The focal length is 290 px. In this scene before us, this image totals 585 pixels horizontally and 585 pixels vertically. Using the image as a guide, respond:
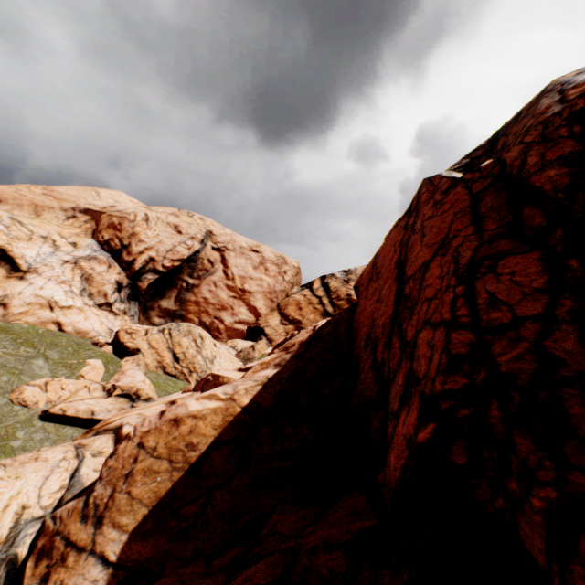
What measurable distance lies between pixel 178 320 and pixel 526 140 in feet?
125

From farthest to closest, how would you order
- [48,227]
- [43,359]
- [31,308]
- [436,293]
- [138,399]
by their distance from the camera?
[48,227] → [31,308] → [43,359] → [138,399] → [436,293]

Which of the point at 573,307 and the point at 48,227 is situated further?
the point at 48,227

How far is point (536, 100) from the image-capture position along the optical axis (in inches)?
361

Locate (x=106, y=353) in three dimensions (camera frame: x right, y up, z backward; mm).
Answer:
(-15869, -5186, -24953)

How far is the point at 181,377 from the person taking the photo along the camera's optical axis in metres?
25.2

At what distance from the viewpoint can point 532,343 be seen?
17.0 feet

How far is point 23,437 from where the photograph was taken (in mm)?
14758

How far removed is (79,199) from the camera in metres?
40.6

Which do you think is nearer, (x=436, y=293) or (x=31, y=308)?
(x=436, y=293)

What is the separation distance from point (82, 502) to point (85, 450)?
4.03m

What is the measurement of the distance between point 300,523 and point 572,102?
12.4 meters

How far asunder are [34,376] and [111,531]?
15186 mm

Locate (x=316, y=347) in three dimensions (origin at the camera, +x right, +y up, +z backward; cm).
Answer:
(109, -248, -1313)

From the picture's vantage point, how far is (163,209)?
144 ft

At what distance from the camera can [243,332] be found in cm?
4012

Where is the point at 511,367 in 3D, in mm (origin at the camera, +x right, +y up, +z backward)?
(3859, -1329, -5156)

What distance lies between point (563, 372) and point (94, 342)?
31335mm

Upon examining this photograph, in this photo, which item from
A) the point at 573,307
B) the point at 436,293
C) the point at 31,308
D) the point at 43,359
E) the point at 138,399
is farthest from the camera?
the point at 31,308

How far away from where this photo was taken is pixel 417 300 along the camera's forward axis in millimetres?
8219

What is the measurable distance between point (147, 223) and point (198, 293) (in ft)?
35.3

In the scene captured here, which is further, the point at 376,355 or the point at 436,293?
the point at 376,355

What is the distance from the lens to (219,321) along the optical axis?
39375mm
